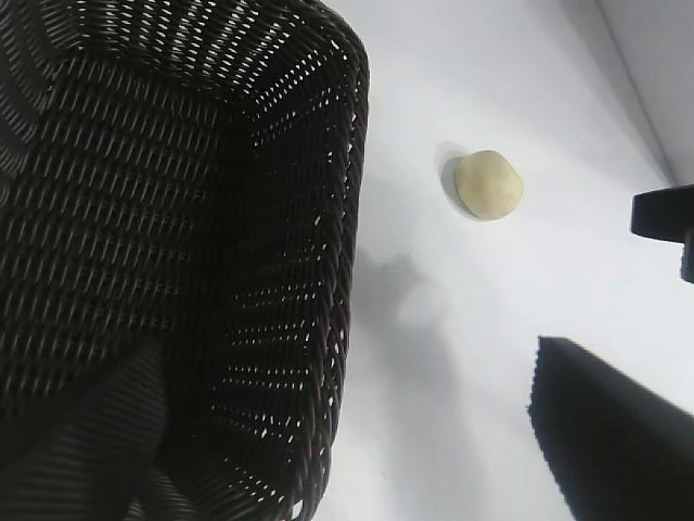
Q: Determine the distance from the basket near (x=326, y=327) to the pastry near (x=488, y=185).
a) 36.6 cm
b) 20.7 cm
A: a
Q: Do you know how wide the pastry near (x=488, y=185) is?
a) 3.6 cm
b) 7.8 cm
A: b
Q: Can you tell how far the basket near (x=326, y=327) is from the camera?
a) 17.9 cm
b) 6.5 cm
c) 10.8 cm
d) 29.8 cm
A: d
